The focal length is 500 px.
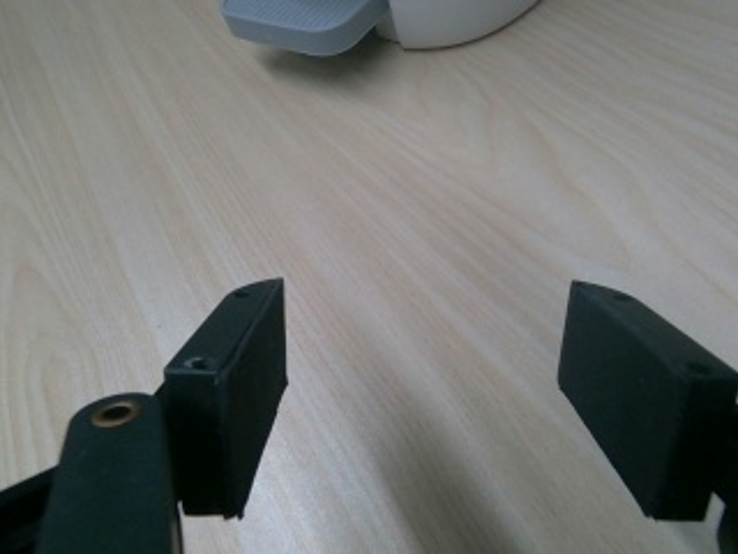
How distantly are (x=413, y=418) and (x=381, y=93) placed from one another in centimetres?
13.4

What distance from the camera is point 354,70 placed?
217 millimetres

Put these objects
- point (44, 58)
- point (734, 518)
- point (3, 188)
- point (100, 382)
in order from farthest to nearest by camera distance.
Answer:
point (44, 58) > point (3, 188) > point (100, 382) > point (734, 518)

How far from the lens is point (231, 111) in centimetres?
22.0

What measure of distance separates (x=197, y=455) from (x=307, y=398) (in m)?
0.079

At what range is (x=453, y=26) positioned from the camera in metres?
0.199

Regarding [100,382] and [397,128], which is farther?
[397,128]

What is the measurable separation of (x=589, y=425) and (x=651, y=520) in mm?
43

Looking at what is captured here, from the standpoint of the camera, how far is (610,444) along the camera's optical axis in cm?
8.2

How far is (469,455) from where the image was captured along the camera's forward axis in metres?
0.127

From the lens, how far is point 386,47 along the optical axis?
22.0cm

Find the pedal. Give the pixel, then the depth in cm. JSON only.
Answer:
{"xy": [307, 24], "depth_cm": 18.8}

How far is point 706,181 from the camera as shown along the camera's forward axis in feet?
0.499

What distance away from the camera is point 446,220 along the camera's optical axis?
166mm

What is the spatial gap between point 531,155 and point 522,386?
82 millimetres

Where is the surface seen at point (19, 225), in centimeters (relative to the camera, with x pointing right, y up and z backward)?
(-14.8, 2.2, -21.3)

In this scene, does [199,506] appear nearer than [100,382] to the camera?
Yes

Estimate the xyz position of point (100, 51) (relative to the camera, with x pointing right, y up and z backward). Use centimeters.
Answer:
(-14.6, 12.2, -27.2)
